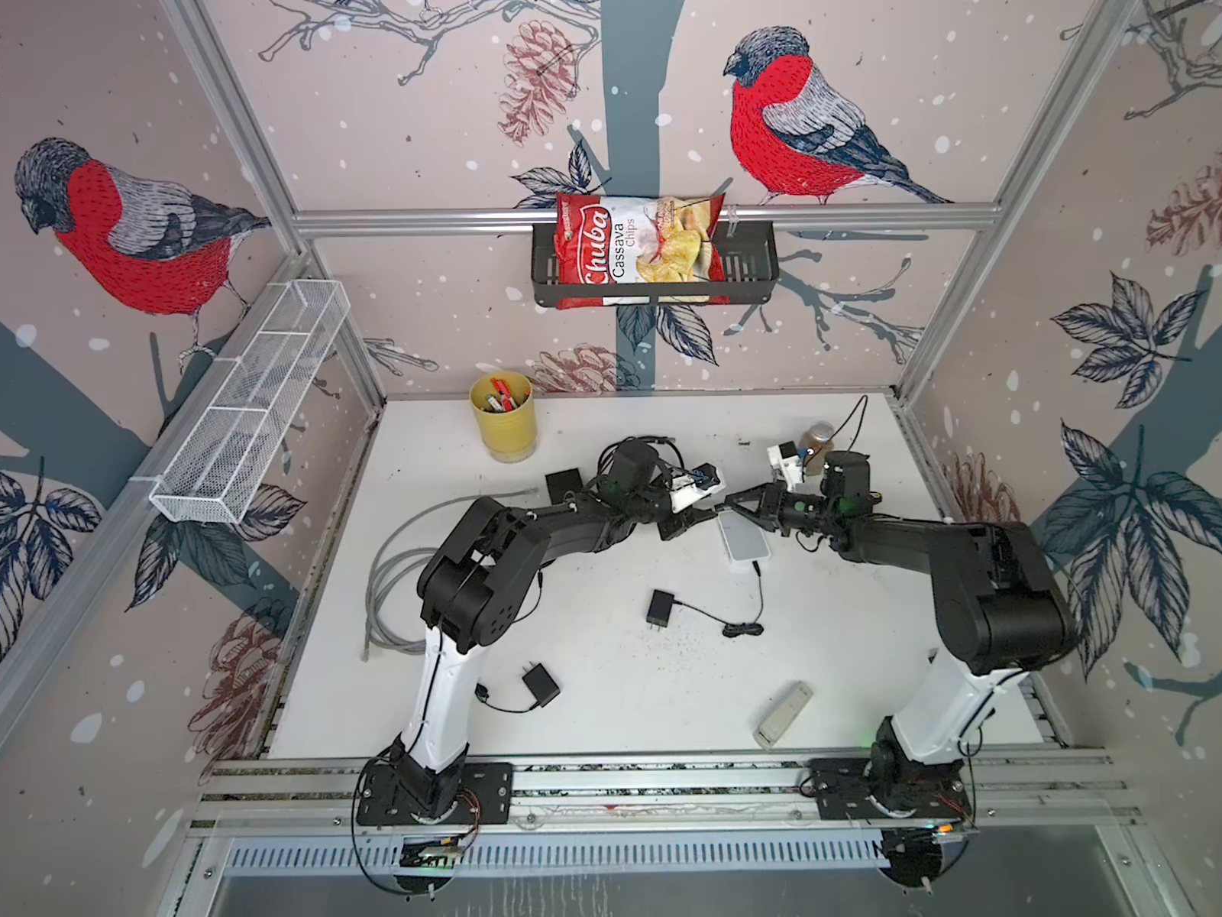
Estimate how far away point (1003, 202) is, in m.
0.917
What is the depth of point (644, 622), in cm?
90.1
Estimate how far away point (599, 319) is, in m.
1.139
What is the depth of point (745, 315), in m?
1.138
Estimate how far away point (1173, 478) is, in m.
0.668
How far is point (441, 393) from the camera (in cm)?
125.7
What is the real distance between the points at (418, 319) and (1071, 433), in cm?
113.1
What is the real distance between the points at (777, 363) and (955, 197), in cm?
43.0
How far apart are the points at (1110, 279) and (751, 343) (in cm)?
58.3
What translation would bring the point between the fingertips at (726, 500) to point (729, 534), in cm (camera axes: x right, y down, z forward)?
1.5, 6.4, 4.6
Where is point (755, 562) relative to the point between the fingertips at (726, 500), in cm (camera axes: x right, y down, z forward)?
5.5, 10.9, 2.3
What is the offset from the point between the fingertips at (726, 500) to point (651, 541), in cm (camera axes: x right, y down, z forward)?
-13.1, 5.9, -5.0
